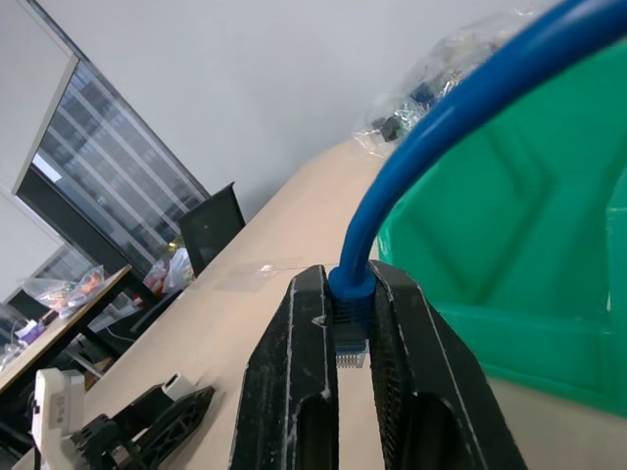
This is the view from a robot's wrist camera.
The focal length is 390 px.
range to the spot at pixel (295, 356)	2.5 inches
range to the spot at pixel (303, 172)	31.4 inches
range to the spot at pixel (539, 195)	9.6 inches
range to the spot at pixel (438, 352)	2.5 inches
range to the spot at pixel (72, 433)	10.5 inches
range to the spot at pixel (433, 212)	8.6 inches
